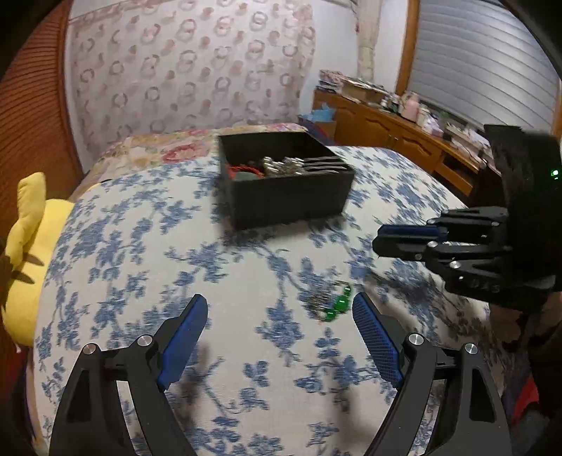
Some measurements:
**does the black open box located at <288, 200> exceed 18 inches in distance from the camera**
No

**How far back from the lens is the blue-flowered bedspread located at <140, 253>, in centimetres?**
17.7 centimetres

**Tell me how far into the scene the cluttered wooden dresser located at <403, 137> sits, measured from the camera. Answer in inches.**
47.0 inches

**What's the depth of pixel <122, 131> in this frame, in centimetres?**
138.8 centimetres

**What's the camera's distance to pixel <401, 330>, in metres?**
0.078 metres

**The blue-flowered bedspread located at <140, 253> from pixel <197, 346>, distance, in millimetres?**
110 millimetres

